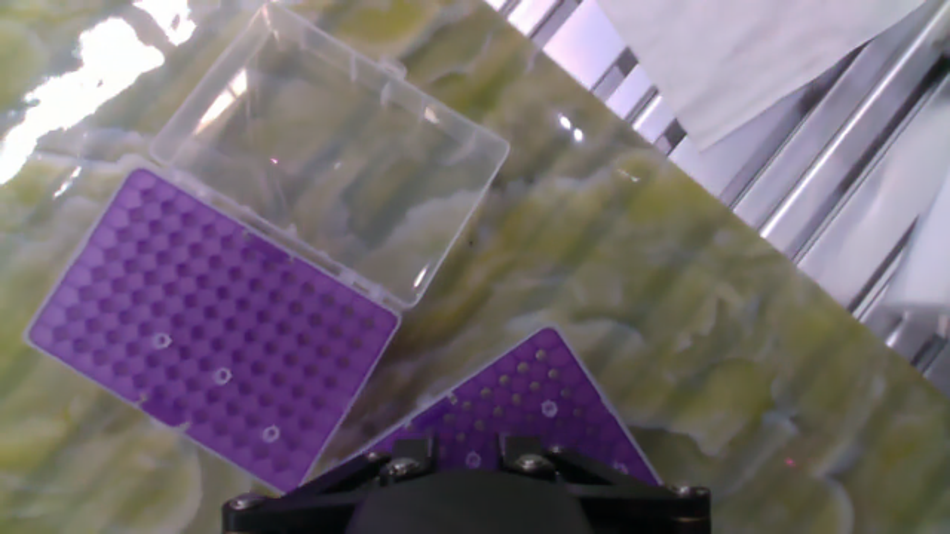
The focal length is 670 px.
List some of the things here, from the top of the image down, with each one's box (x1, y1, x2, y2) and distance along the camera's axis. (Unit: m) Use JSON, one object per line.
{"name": "white paper sheet", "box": [597, 0, 923, 148], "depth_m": 0.320}
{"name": "metal rack", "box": [487, 0, 950, 395], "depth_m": 0.322}
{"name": "purple pipette tip box", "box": [25, 171, 399, 491], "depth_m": 0.260}
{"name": "purple pipette tip box", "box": [361, 328, 661, 485], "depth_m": 0.265}

